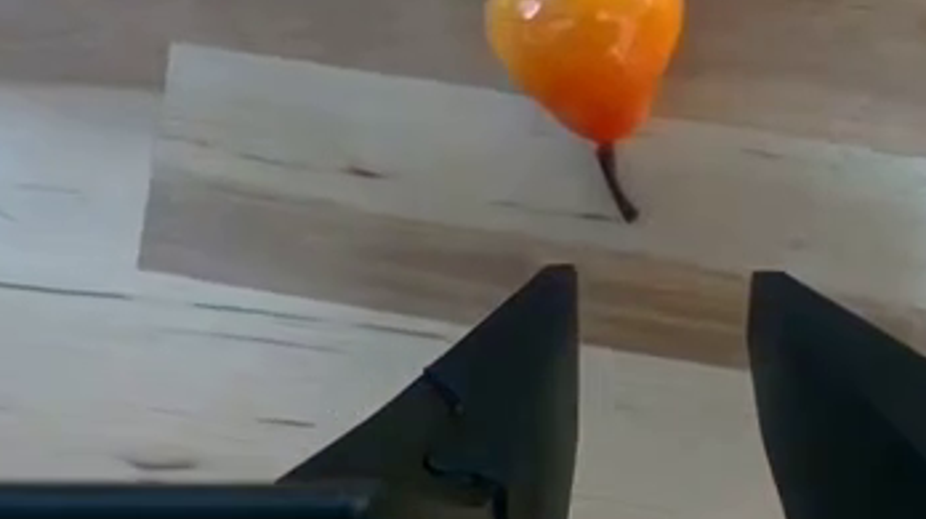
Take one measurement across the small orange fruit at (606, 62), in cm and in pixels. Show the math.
True span ≈ 2.8 cm
Endpoints: (550, 108), (682, 1)
Span in pixels = √((682 − 550)² + (108 − 1)²) = 170 px
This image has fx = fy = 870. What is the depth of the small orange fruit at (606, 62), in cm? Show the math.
Distance = focal length × true span / span in pixels = 870 × 2.8 / 170 = 14.3 cm
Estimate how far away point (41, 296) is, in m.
0.167
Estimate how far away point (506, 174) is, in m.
0.162
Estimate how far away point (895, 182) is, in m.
0.159
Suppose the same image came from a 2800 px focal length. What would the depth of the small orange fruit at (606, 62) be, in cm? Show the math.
Distance = focal length × true span / span in pixels = 2800 × 2.8 / 170 = 46.1 cm
